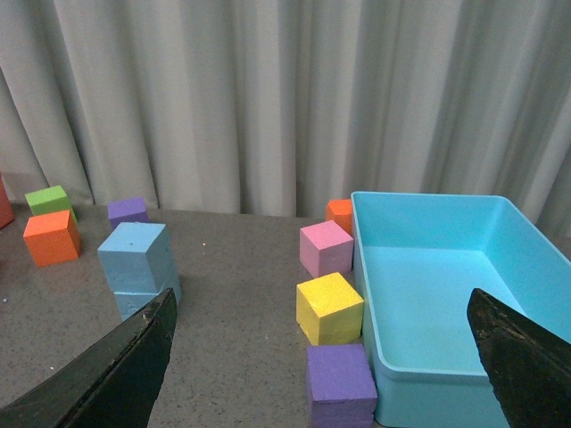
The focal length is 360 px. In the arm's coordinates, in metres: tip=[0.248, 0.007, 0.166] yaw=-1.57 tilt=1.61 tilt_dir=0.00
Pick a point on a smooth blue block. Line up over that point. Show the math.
Smooth blue block: pixel (136, 254)
Going straight down, the gripper lands: below the picture
Offset right in the picture ≈ -0.177 m
Offset up in the picture ≈ 0.246 m
Picture right, in the arm's axes = (cos(yaw), sin(yaw)) = (cos(-1.57), sin(-1.57)) = (0.001, -1.000)
Picture up, in the arm's axes = (-sin(yaw), cos(yaw)) = (1.000, 0.001)
Move = offset right × picture right + offset up × picture up = -0.177 × (0.001, -1.000) + 0.246 × (1.000, 0.001) = (0.246, 0.177) m
Target = tip + move = (0.248, 0.007) + (0.246, 0.177) = (0.494, 0.184) m
Length of the move = √(0.246² + 0.177²) = 0.303 m
Lined up before moving (within 0.02 m)? 0.303 ≥ 0.02, so no
